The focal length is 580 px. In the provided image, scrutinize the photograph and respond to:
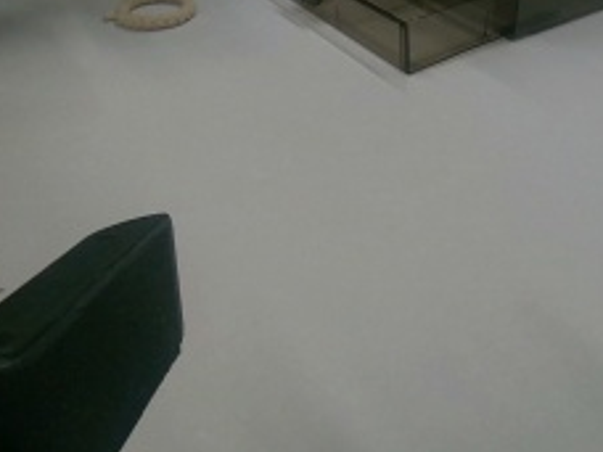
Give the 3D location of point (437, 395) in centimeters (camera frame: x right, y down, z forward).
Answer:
(4.1, 5.1, 17.2)

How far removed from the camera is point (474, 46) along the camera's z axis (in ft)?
1.121

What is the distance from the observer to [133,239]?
0.084 metres

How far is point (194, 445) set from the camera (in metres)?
0.169

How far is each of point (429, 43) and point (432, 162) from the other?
0.098m

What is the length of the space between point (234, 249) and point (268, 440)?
3.18 inches

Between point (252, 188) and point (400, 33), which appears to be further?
point (400, 33)

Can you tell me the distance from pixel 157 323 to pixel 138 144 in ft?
0.712

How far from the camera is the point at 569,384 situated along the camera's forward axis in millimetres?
169

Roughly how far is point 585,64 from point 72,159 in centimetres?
28.3

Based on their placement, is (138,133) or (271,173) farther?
(138,133)

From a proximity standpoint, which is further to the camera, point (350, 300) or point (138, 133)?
point (138, 133)

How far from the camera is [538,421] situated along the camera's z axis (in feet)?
0.531

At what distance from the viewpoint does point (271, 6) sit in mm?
414

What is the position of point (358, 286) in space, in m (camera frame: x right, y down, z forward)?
(0.021, 0.022, 0.208)

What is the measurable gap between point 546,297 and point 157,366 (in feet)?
0.496

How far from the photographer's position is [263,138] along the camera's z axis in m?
0.285

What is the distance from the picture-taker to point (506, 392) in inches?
6.69

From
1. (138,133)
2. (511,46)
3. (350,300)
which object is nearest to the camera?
(350,300)

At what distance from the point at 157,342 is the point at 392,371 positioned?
0.108m

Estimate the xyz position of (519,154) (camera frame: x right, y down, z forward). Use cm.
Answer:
(10.2, -3.3, 25.8)

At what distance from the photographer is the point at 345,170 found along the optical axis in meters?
0.260

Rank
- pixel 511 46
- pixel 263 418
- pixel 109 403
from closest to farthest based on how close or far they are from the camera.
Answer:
1. pixel 109 403
2. pixel 263 418
3. pixel 511 46
